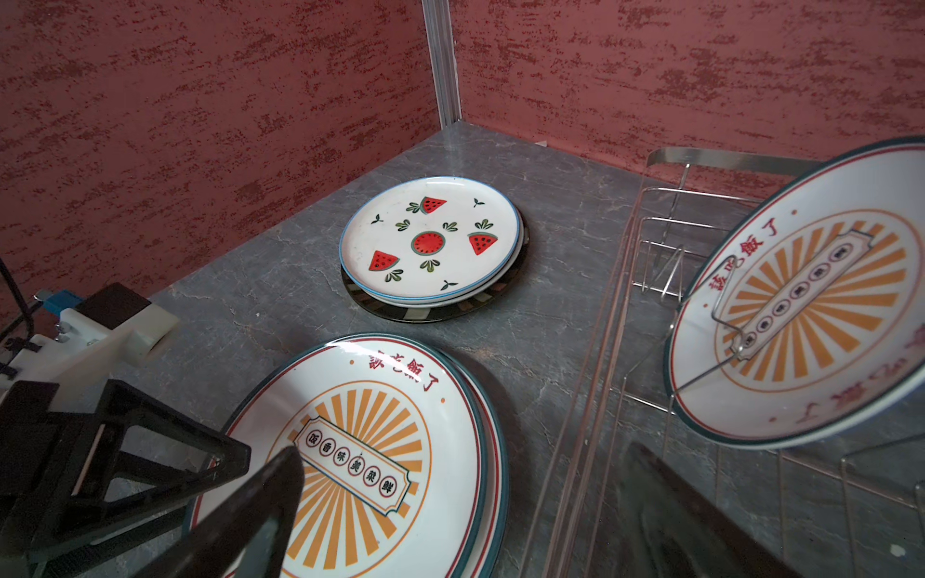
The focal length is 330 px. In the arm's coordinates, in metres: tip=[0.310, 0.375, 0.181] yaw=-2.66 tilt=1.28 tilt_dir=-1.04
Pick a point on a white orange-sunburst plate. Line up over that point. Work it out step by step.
White orange-sunburst plate: at (836, 366)
Spot straight below the gripper: (489, 553)
Error right in the image: about 0.175 m
Error up in the image: about 0.051 m
Image right, in the arm's axes = (cos(yaw), sin(yaw)) = (cos(-2.66), sin(-2.66)) = (-0.886, -0.463)
Image up, in the arm's axes = (-sin(yaw), cos(yaw)) = (0.463, -0.886)
Move = error right * image right + error up * image up = 0.175 * (-0.886, -0.463) + 0.051 * (0.463, -0.886) = (-0.131, -0.126) m
Target = tip + move = (0.310, 0.375) + (-0.131, -0.126) = (0.179, 0.249) m
Distance to move = sqrt((-0.131)^2 + (-0.126)^2) = 0.182 m
Lined up before moving (within 0.02 m)? 0.182 >= 0.02, so no
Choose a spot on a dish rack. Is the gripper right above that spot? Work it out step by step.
Dish rack: at (826, 500)
Spot straight below the gripper: (489, 553)
Error right in the image: about 0.214 m
Error up in the image: about 0.023 m
Image right, in the arm's axes = (cos(yaw), sin(yaw)) = (cos(-2.66), sin(-2.66)) = (-0.886, -0.463)
Image up, in the arm's axes = (-sin(yaw), cos(yaw)) = (0.463, -0.886)
Move = error right * image right + error up * image up = 0.214 * (-0.886, -0.463) + 0.023 * (0.463, -0.886) = (-0.179, -0.119) m
Target = tip + move = (0.310, 0.375) + (-0.179, -0.119) = (0.131, 0.256) m
Distance to move = sqrt((-0.179)^2 + (-0.119)^2) = 0.215 m
Lined up (within 0.02 m)? 0.215 >= 0.02, so no
